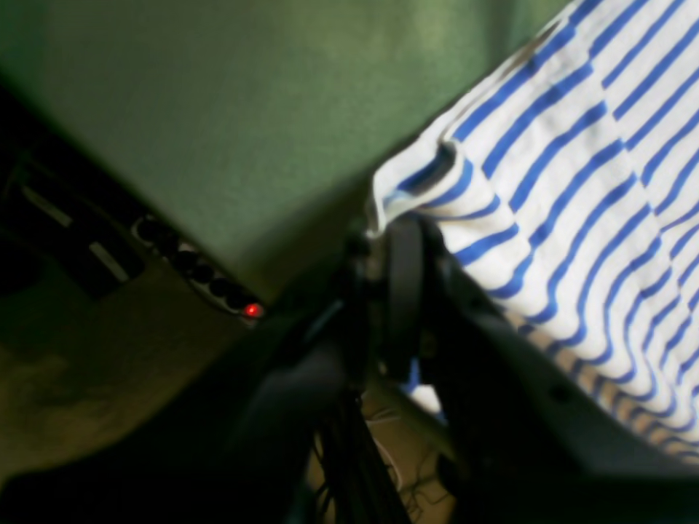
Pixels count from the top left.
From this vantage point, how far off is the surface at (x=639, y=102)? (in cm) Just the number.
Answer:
19
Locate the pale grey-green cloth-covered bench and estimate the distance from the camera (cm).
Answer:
(x=217, y=102), 15 centimeters
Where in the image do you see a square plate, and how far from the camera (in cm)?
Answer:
square plate not found
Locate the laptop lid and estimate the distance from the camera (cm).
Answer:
not in this picture
